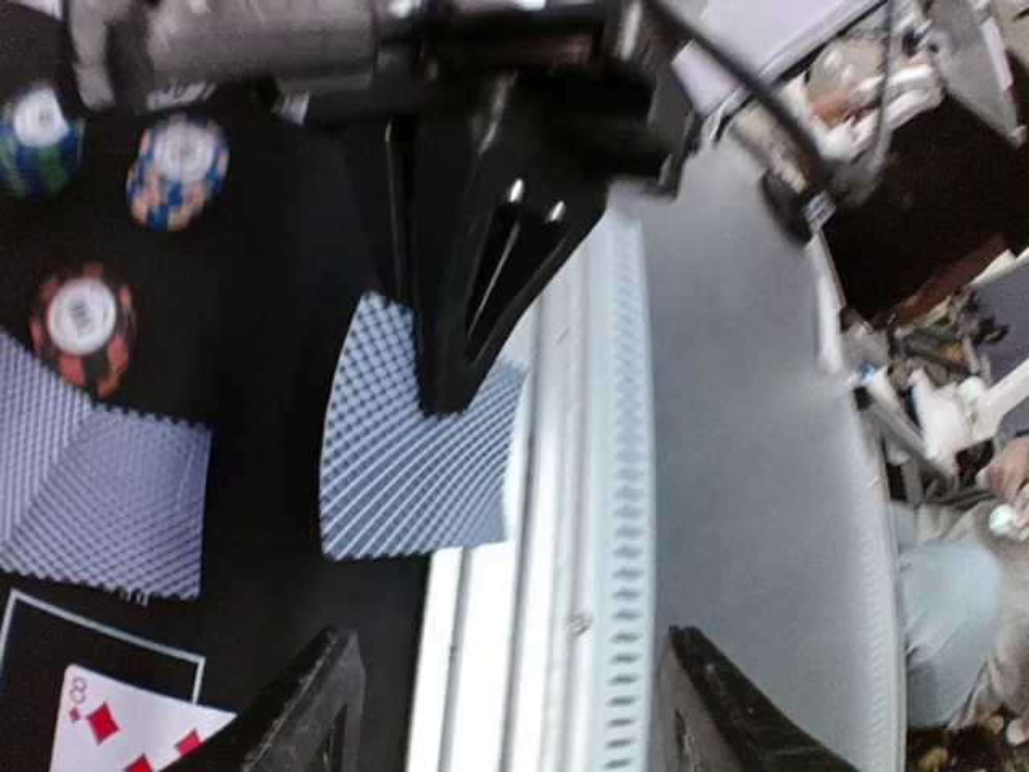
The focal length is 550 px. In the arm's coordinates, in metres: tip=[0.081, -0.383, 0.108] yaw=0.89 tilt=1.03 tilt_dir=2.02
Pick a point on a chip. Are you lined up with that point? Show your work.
Chip: pixel (84, 317)
Going straight down, the gripper lands at: (331, 631)
Error right in the image: about -0.110 m
Error up in the image: about 0.091 m
Image right, in the arm's axes = (cos(yaw), sin(yaw)) = (cos(0.89), sin(0.89)) = (0.629, 0.777)
Image up, in the arm's axes = (-sin(yaw), cos(yaw)) = (-0.777, 0.629)
Move = error right * image right + error up * image up = -0.110 * (0.629, 0.777) + 0.091 * (-0.777, 0.629) = (-0.140, -0.028) m
Target = tip + move = (0.081, -0.383) + (-0.140, -0.028) = (-0.059, -0.411) m
Distance to move = sqrt((-0.140)^2 + (-0.028)^2) = 0.143 m
Lined up (within 0.02 m)? 0.143 >= 0.02, so no
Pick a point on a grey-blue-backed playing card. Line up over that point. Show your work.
Grey-blue-backed playing card: pixel (412, 481)
Going straight down, the gripper lands at: (331, 631)
Error right in the image: about 0.000 m
Error up in the image: about 0.043 m
Image right, in the arm's axes = (cos(yaw), sin(yaw)) = (cos(0.89), sin(0.89)) = (0.629, 0.777)
Image up, in the arm's axes = (-sin(yaw), cos(yaw)) = (-0.777, 0.629)
Move = error right * image right + error up * image up = 0.000 * (0.629, 0.777) + 0.043 * (-0.777, 0.629) = (-0.033, 0.027) m
Target = tip + move = (0.081, -0.383) + (-0.033, 0.027) = (0.048, -0.356) m
Distance to move = sqrt((-0.033)^2 + 0.027^2) = 0.043 m
Already lined up (within 0.02 m)? 0.043 >= 0.02, so no
